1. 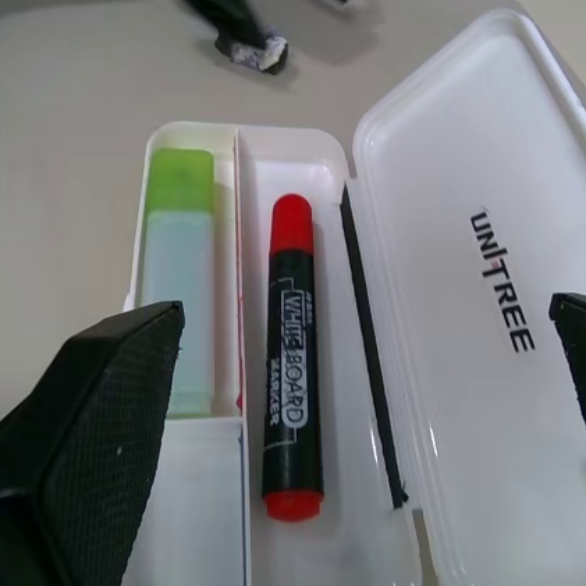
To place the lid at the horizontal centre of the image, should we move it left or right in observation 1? right
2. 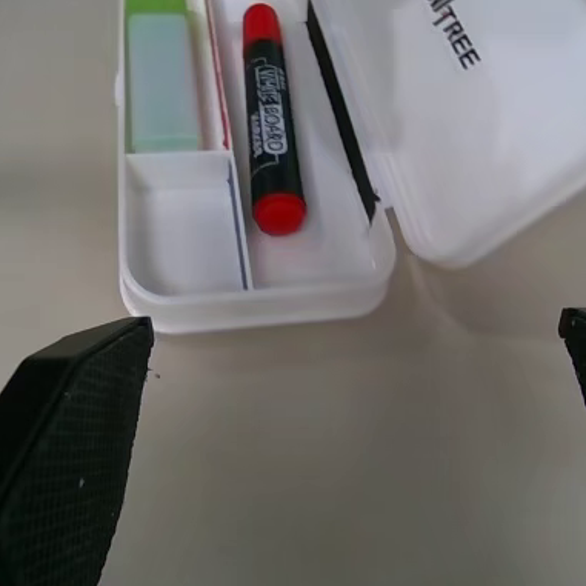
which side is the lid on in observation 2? right
